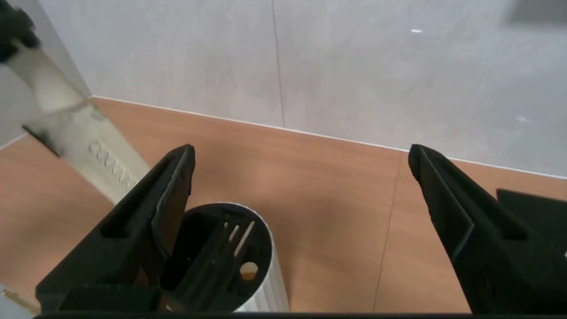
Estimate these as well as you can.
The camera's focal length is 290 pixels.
<question>For my depth test, please say which of the holder at pixel (x=221, y=265) and pixel (x=246, y=158) is the farther object.</question>
<answer>Pixel (x=246, y=158)</answer>
<question>Give me the depth of pixel (x=408, y=209).</question>
<answer>58.4 cm</answer>
<question>What distance separates pixel (x=302, y=73) from the camera?</question>
<answer>66.3 cm</answer>
<question>Measure the holder at pixel (x=221, y=265) to pixel (x=408, y=209), straight line.</question>
<answer>42.6 cm</answer>
